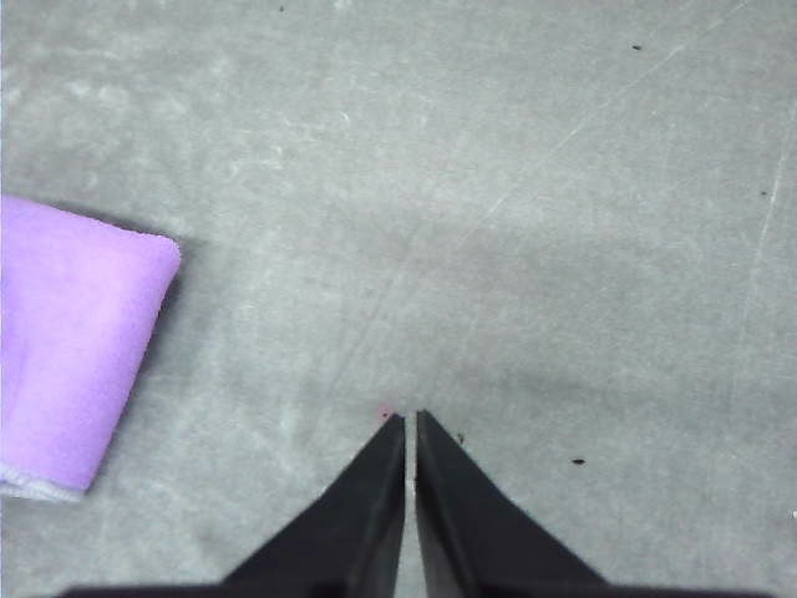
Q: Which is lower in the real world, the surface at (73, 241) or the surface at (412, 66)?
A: the surface at (412, 66)
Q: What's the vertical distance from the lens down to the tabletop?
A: approximately 27.0 centimeters
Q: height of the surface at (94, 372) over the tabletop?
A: approximately 2.8 centimeters
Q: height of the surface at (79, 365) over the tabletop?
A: approximately 3.0 centimeters
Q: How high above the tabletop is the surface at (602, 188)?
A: approximately 0.0 centimeters
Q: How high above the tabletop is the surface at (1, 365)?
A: approximately 1.8 centimeters
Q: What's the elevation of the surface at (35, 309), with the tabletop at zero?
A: approximately 3.3 centimeters
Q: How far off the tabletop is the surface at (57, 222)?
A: approximately 4.6 centimeters
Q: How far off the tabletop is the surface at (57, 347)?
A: approximately 3.2 centimeters
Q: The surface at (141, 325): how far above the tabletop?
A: approximately 2.6 centimeters
